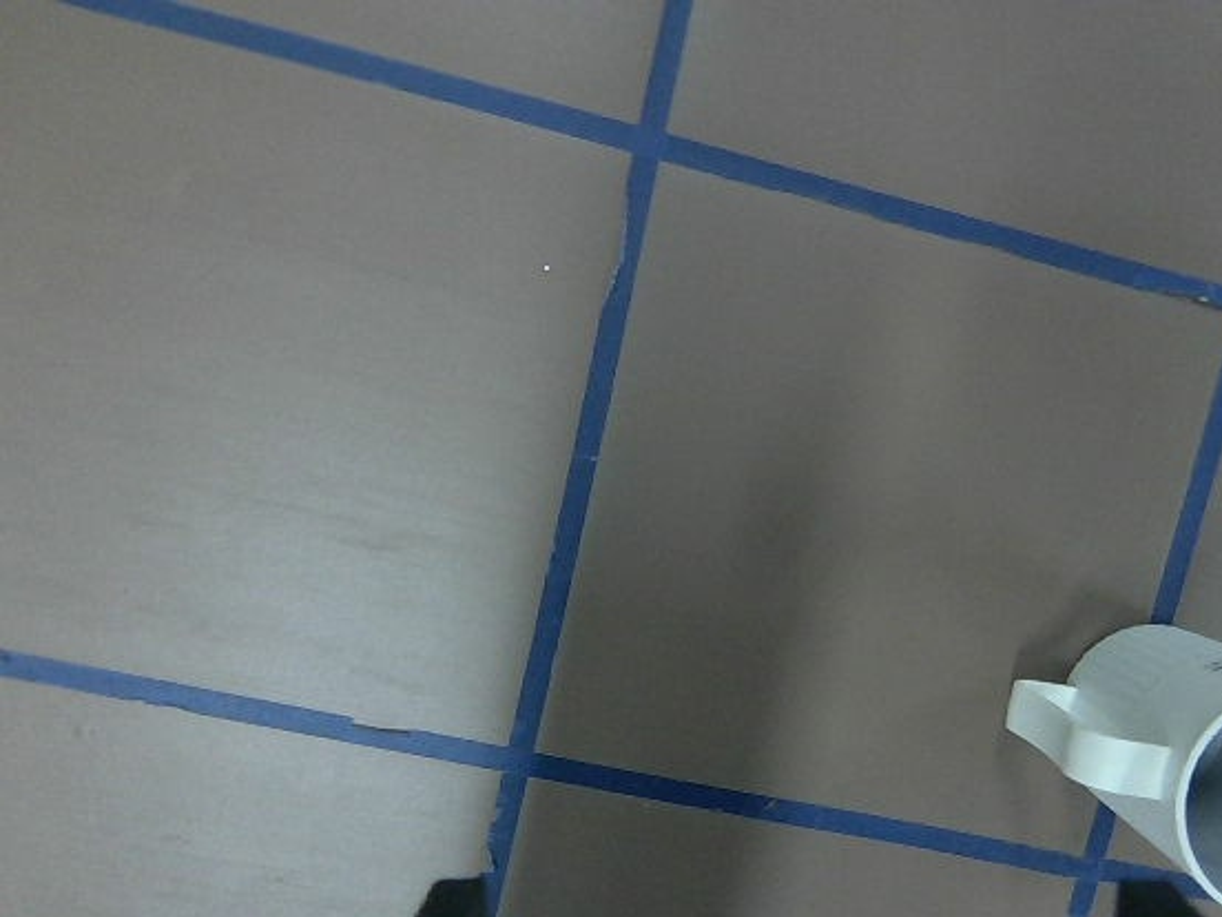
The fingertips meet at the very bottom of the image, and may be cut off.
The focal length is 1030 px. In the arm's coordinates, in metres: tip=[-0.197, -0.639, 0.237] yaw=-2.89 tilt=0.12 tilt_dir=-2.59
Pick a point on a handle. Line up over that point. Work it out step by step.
Handle: at (1110, 763)
Where the gripper would land: (680, 641)
Error right in the image: about 0.132 m
Error up in the image: about -0.032 m
Image right, in the arm's axes = (cos(yaw), sin(yaw)) = (cos(-2.89), sin(-2.89)) = (-0.969, -0.249)
Image up, in the arm's axes = (-sin(yaw), cos(yaw)) = (0.249, -0.969)
Move = error right * image right + error up * image up = 0.132 * (-0.969, -0.249) + (-0.032) * (0.249, -0.969) = (-0.136, -0.002) m
New position = tip + move = (-0.197, -0.639) + (-0.136, -0.002) = (-0.333, -0.641) m
Distance to move = sqrt((-0.136)^2 + (-0.002)^2) = 0.136 m
Already lined up (within 0.02 m)? 0.136 >= 0.02, so no
